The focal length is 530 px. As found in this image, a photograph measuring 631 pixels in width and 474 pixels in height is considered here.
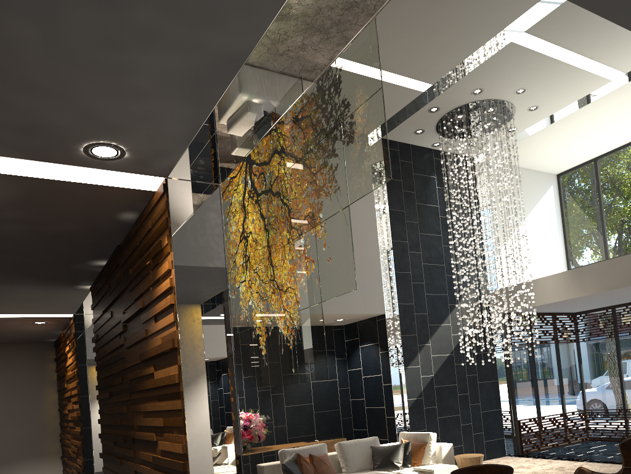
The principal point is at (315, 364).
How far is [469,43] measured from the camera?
697 centimetres

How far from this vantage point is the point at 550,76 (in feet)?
26.0

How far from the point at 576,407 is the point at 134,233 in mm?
10701

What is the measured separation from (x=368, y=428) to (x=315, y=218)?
627 cm

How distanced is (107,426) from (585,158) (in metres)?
11.0

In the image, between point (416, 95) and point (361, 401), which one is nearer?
point (416, 95)

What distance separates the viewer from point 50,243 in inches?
150

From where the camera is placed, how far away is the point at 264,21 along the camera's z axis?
175 cm

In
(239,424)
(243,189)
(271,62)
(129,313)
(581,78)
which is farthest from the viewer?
(581,78)

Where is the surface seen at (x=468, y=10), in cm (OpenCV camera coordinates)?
(182, -422, 634)

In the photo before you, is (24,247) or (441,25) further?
(441,25)

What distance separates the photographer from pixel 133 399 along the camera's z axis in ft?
12.6

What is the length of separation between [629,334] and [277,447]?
24.6 feet

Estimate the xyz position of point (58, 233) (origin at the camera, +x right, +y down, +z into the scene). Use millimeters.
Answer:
(-1750, -891, 3614)

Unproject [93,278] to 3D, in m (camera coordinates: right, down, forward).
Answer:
(-2.05, -0.80, 4.92)

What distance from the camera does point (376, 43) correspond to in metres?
3.21

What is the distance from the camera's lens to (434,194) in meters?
9.94

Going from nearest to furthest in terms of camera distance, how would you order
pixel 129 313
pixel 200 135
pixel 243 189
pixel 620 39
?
pixel 200 135, pixel 129 313, pixel 243 189, pixel 620 39

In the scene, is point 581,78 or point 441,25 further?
point 581,78

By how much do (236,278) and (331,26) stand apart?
3.57 metres

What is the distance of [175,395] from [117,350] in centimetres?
163

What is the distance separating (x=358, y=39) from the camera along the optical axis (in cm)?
336

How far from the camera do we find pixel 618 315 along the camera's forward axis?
10826 mm
